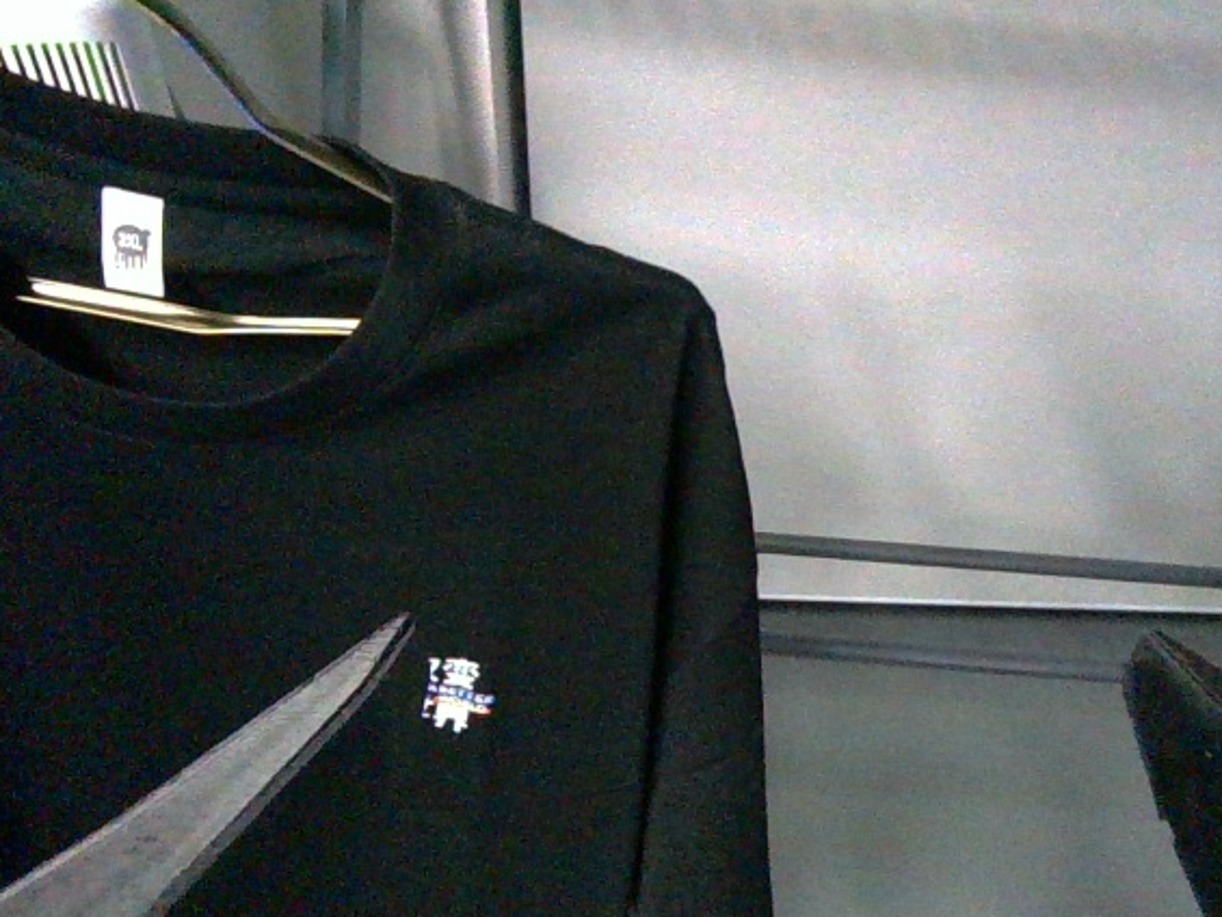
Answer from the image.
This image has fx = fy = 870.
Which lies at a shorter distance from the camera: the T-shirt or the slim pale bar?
The slim pale bar
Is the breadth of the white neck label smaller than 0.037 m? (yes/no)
Yes
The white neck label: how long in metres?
~0.032 m
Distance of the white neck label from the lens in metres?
~0.274 m
